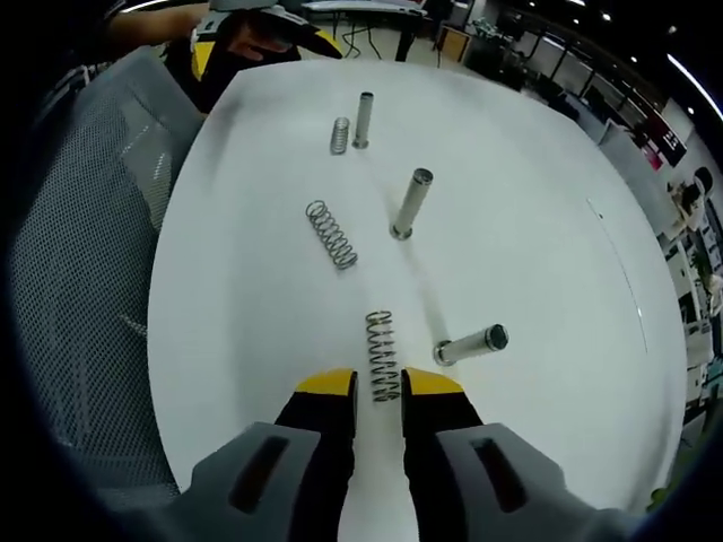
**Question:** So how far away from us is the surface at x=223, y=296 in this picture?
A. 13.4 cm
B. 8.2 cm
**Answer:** A.

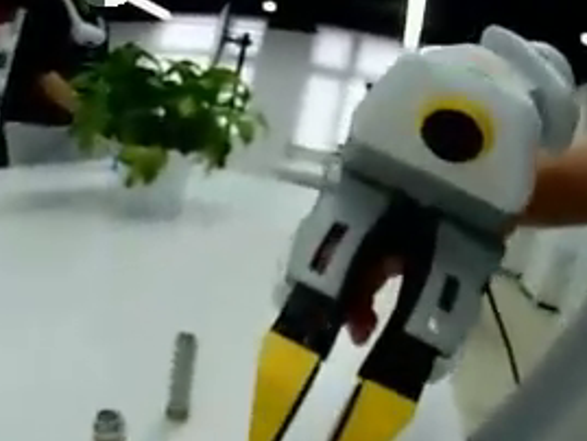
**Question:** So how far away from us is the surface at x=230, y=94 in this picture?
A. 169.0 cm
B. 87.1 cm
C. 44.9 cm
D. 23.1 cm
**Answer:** B.

